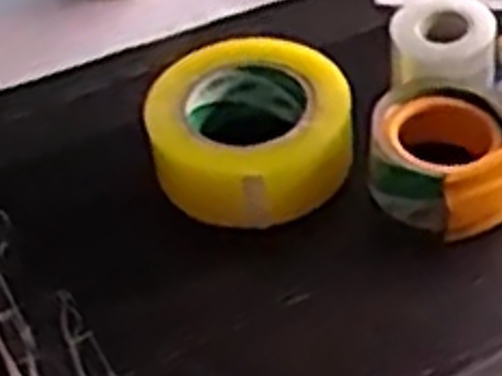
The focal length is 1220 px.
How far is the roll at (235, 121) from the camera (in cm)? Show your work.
Edge pixels: (143, 127), (354, 127)
Physical size ≈ 13.3 cm
Apparent size = 354 - 143 = 211 px
Depth = focal length * physical size / apparent size = 1220 * 13.3 / 211 = 76.9 cm
